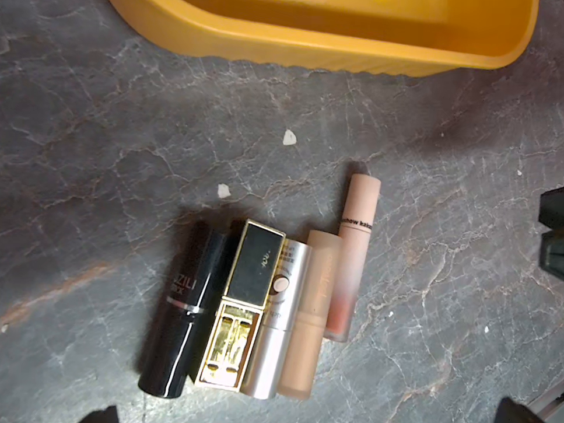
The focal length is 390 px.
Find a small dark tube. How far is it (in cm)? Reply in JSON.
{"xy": [200, 276], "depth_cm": 18.3}
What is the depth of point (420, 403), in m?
0.278
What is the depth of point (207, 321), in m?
0.184
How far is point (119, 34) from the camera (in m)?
0.184
